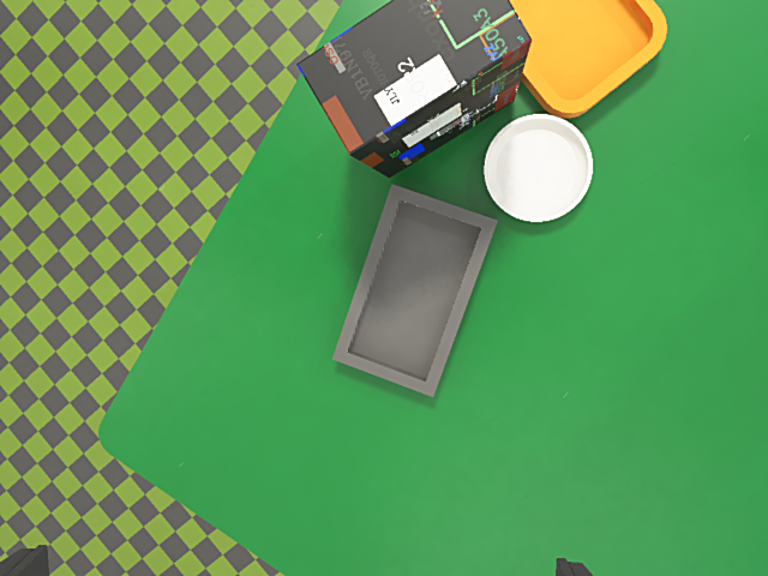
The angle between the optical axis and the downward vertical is 10°.
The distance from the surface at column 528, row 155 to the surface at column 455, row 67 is 12 centimeters.
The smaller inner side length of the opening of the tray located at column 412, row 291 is 5 centimeters.
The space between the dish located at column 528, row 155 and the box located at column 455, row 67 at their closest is 1 centimeter.
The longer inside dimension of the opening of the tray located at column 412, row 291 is 9 centimeters.
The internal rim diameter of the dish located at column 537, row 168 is 5 centimeters.
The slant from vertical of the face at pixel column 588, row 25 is 90°.
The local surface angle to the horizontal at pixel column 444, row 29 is 0°.
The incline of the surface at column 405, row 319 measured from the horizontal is 0°.
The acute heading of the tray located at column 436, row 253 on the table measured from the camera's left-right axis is 71°.
